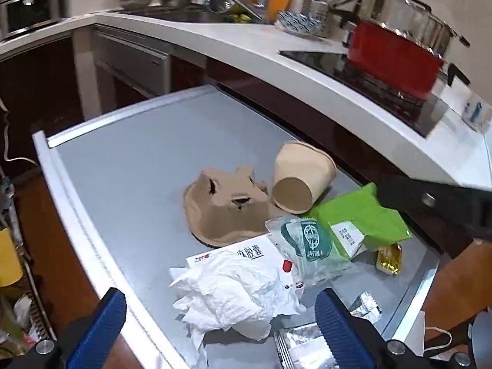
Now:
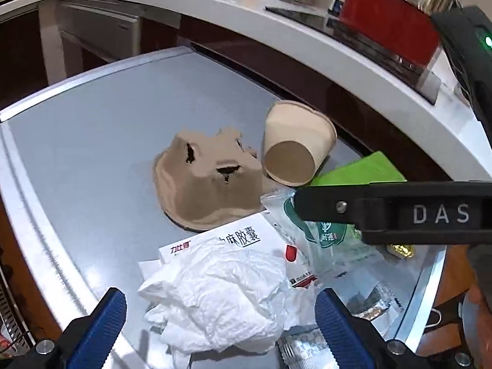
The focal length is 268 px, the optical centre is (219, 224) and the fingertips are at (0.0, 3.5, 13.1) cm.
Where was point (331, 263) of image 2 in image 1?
[314, 273]
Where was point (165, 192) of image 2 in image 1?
[192, 216]
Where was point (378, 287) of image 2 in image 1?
[362, 295]
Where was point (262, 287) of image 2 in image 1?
[255, 284]
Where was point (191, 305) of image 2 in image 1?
[206, 294]
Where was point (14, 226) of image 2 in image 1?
[70, 235]
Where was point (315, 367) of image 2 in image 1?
[301, 355]
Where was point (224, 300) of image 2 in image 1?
[229, 291]
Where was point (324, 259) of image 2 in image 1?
[309, 270]
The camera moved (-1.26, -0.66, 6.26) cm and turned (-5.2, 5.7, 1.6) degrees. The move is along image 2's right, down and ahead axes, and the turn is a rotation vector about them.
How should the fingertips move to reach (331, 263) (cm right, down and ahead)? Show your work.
Match in image 1: (314, 273)
Lens distortion: small
Corrected for the turn = (314, 273) rotated by (5.2, -5.7, -1.6) degrees = (285, 245)
Disparity in x = 285 - 331 = -46 px
Pixels from centre = 285 - 219 = 66 px
Depth = (focal length * move right - pixels from centre * move ahead) / disparity = (268 * (-1.26) - 66 * 6.26) / (-46) = (-337.68 - 413.16) / (-46) = -750.84 / (-46) = 16.3 cm
Right of the camera: about 7.4 cm
Down from the camera: about 2.5 cm
From the fingertips = (right, down, depth) - fingertips = (7.4, 2.5, 16.3) - (0.0, 3.5, 13.1) = (7.4, -1.0, 3.2) cm
Would closing now pinch that exact spot? no
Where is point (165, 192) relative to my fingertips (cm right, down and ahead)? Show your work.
Match in image 1: (192, 216)
Lens distortion: small
Corrected for the turn = (192, 216) rotated by (5.2, -5.7, -1.6) degrees = (164, 192)
Disparity in x = 164 - 165 = -1 px, too small to triangulate
Estimated depth: about 22.1 cm
Right of the camera = (x - centre x) * depth / focal length = (165 - 219) * 22.1 / 268 = -4.5 cm
Down from the camera = (y - centre y) * depth / focal length = (192 - 224) * 22.1 / 268 = -2.6 cm
From the fingertips = (right, down, depth) - fingertips = (-4.5, -2.6, 22.1) - (0.0, 3.5, 13.1) = (-4.5, -6.1, 9.0) cm
Would closing now pinch that exact spot? no
